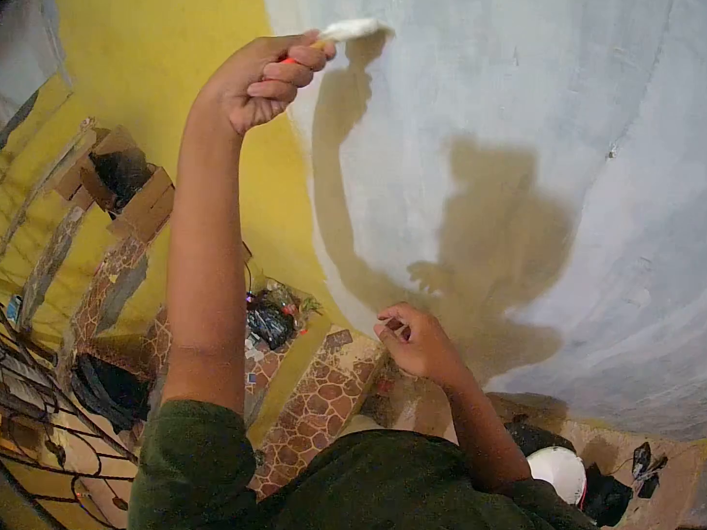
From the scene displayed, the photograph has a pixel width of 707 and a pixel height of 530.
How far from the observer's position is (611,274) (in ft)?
1.245

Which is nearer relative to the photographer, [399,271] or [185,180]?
[185,180]

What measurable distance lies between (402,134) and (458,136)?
0.087m

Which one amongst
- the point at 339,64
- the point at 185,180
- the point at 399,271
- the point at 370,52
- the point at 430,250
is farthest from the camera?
the point at 399,271

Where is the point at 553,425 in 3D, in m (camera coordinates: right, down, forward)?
(1.054, 0.875, 1.160)

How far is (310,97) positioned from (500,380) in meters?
1.203

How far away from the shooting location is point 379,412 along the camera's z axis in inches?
53.33

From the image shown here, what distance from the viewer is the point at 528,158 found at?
0.331 metres

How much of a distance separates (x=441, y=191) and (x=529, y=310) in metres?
0.393

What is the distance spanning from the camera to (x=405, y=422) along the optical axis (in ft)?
4.493

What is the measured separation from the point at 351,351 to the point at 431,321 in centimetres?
111.1

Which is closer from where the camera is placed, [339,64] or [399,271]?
[339,64]

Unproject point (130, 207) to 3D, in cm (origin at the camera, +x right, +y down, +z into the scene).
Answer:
(-102.9, -25.9, 106.2)

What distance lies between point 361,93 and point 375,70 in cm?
4.7

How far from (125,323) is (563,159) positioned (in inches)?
57.69

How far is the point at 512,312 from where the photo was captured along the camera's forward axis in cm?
65.8

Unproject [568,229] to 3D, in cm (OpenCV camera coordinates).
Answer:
(33.3, -5.7, 37.5)

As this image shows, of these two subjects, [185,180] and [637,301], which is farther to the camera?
[637,301]

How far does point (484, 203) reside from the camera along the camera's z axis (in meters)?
0.439

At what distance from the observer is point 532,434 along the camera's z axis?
0.864m

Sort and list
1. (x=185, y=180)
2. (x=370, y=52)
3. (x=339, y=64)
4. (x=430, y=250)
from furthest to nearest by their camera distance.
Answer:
1. (x=430, y=250)
2. (x=339, y=64)
3. (x=370, y=52)
4. (x=185, y=180)

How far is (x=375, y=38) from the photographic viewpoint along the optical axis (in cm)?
29.1

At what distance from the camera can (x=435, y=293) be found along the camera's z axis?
2.469 feet
